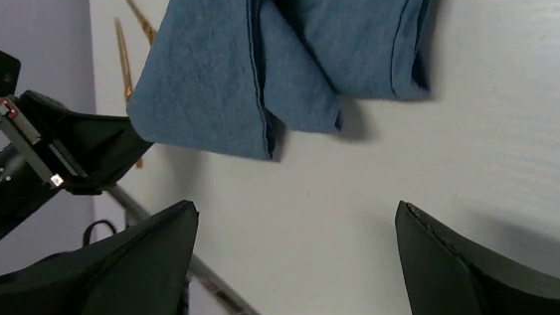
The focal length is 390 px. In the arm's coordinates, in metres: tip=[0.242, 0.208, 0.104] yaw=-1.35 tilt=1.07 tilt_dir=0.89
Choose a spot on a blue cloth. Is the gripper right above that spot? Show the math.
Blue cloth: pixel (288, 17)
Spot straight below the gripper: (428, 185)
Offset right in the picture ≈ -0.098 m
Offset up in the picture ≈ 0.101 m
Picture right, in the arm's axes = (cos(yaw), sin(yaw)) = (cos(-1.35), sin(-1.35)) = (0.219, -0.976)
Picture up, in the arm's axes = (-sin(yaw), cos(yaw)) = (0.976, 0.219)
Move = offset right * picture right + offset up * picture up = -0.098 * (0.219, -0.976) + 0.101 * (0.976, 0.219) = (0.077, 0.118) m
New position = tip + move = (0.242, 0.208) + (0.077, 0.118) = (0.319, 0.326) m
Distance to move = sqrt(0.077^2 + 0.118^2) = 0.141 m
Lined up (within 0.02 m)? 0.141 >= 0.02, so no
